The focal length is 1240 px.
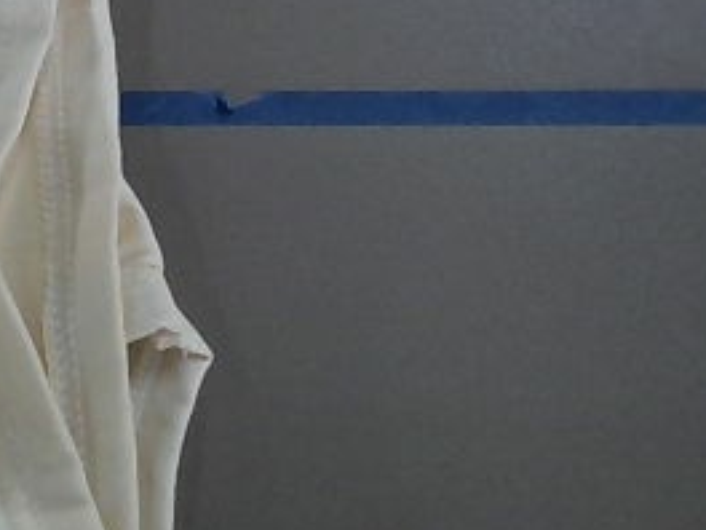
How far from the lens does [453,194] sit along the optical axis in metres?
0.32

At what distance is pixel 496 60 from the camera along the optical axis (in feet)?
1.08

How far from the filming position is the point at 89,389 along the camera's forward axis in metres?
0.29

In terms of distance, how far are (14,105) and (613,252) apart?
15.2 cm

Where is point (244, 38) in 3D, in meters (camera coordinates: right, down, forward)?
(-0.029, -0.061, 0.329)

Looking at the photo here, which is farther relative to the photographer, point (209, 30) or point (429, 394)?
point (209, 30)

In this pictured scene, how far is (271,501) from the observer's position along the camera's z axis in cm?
28.7

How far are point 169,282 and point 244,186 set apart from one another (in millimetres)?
32

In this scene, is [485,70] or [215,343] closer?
[215,343]

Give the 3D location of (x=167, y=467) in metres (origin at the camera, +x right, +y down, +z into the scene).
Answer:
(-0.043, 0.047, 0.286)

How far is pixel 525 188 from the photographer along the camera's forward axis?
1.038ft

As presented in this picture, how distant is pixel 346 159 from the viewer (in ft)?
1.04

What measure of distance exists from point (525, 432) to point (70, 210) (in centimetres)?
12.1

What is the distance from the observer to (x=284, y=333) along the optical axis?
30.1 centimetres

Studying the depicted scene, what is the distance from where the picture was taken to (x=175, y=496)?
28.7 centimetres

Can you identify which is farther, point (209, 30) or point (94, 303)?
point (209, 30)

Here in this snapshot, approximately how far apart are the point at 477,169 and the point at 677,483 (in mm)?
89

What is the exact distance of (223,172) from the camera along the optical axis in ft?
1.03

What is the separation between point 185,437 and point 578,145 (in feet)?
0.41

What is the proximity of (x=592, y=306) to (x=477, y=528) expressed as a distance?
2.41 inches

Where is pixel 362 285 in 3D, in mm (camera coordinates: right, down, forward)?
(2, 5, 306)
